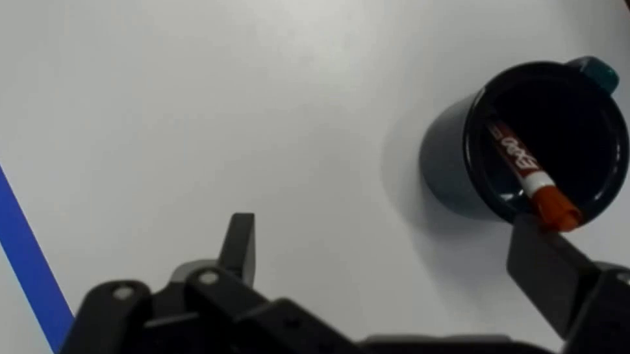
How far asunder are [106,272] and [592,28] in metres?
0.426

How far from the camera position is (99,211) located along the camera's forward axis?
348 mm

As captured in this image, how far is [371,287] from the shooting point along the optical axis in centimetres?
36.8

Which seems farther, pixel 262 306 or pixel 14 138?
pixel 14 138

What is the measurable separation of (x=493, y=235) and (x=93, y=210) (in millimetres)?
306

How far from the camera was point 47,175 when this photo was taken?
345mm

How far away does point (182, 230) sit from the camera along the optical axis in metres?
0.354

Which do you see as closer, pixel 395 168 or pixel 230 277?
pixel 230 277

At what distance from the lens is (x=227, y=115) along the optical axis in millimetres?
361

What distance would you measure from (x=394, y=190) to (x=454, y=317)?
0.108 metres

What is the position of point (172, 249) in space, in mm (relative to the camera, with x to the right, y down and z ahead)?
(-107, 54, 353)

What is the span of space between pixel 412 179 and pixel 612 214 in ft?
0.534

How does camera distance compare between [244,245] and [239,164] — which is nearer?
[244,245]

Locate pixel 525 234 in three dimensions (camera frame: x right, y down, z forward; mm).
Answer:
(66, 18, 152)

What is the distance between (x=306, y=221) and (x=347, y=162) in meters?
0.055

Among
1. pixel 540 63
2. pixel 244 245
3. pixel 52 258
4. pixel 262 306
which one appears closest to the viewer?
pixel 262 306

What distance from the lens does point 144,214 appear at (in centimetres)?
35.2

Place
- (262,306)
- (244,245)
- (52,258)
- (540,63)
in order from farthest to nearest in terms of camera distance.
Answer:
(52,258), (540,63), (244,245), (262,306)

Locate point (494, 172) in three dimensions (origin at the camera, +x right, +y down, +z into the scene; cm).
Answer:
(12.9, -0.3, 35.1)

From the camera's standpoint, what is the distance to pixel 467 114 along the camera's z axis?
29.0 cm

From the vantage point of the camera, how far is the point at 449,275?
0.374m

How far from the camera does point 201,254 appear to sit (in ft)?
1.164

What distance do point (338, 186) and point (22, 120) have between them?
0.242 m
